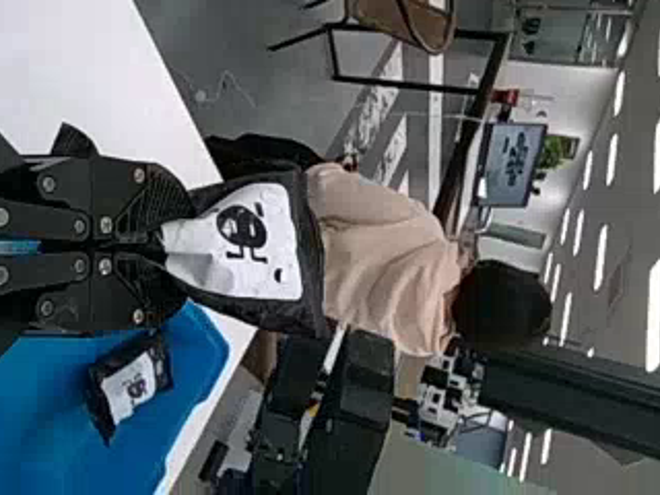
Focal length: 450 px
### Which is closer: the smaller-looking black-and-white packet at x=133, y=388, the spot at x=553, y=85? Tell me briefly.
I'd say the smaller-looking black-and-white packet at x=133, y=388.

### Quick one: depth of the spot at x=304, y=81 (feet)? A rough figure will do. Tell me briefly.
I'd say 8 feet.

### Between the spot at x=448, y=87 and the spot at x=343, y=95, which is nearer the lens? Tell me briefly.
The spot at x=448, y=87.

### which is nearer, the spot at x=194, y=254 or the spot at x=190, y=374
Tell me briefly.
The spot at x=194, y=254 is closest.

